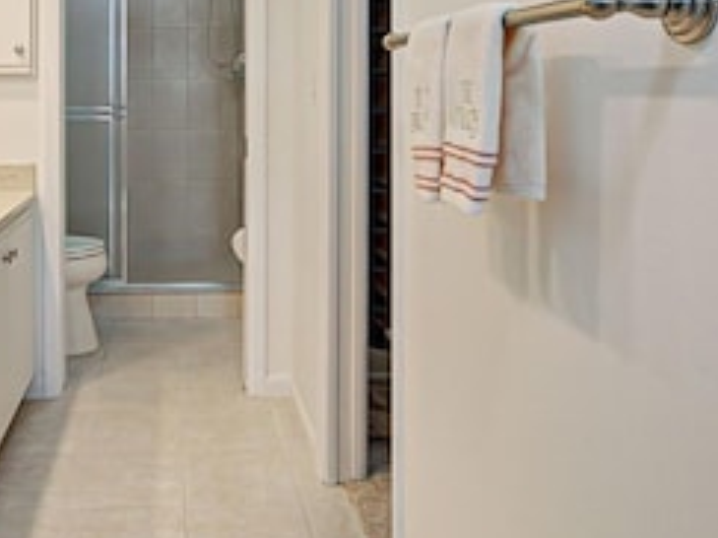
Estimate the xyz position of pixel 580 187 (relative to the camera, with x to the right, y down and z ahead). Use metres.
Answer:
(0.24, -0.10, 1.01)

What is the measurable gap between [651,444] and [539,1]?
0.52 meters

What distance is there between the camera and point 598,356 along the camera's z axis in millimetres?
1001

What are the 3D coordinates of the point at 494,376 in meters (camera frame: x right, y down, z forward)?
(0.18, 0.14, 1.30)

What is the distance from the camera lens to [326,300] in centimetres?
266

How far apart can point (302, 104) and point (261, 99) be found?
0.21 metres

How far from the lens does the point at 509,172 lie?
3.39 feet

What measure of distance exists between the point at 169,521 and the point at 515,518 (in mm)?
1422

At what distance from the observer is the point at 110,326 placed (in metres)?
4.26

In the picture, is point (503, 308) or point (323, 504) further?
point (323, 504)

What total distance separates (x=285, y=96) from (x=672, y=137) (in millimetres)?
2482

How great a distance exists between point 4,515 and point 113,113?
2630 millimetres

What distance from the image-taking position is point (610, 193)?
3.10 feet

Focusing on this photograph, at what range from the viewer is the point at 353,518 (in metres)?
2.54

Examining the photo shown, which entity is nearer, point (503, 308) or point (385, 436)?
point (503, 308)

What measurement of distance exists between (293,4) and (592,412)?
7.98 feet

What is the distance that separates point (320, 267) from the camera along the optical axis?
2710 mm

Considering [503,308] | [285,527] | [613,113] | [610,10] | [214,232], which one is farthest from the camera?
[214,232]

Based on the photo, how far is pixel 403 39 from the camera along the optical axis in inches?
52.3

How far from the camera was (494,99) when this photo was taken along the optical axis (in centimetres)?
100

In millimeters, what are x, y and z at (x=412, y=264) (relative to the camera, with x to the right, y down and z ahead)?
(90, -19, 1676)

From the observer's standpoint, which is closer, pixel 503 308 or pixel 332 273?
pixel 503 308

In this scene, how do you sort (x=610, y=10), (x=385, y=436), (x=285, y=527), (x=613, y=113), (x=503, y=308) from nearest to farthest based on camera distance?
(x=610, y=10) < (x=613, y=113) < (x=503, y=308) < (x=285, y=527) < (x=385, y=436)
